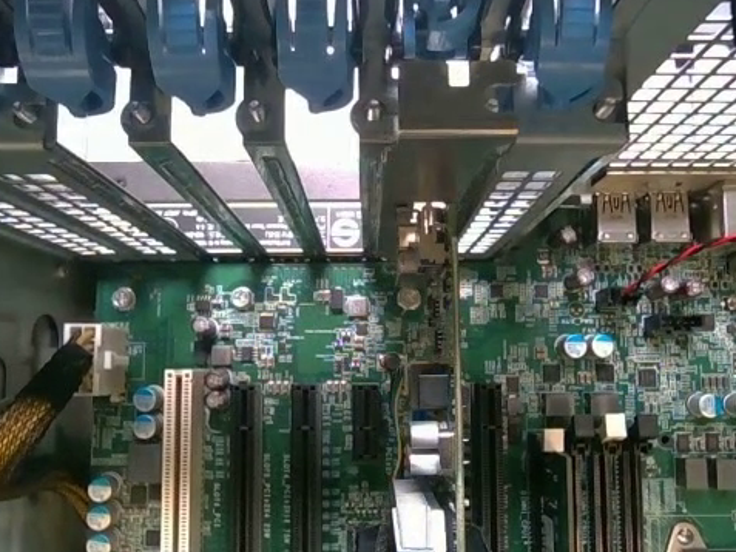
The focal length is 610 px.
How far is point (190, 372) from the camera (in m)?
0.198
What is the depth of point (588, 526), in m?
0.204
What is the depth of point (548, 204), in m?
0.146
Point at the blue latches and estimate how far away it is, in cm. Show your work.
Pixel: (185, 31)
Endpoints: (148, 48), (227, 35)
Apparent span = sqrt((227 - 148)^2 + (48 - 35)^2) = 80 px
Actual span ≈ 1.2 cm
Depth = focal length * actual span / apparent span = 610 * 1.2 / 80 = 9.2 cm
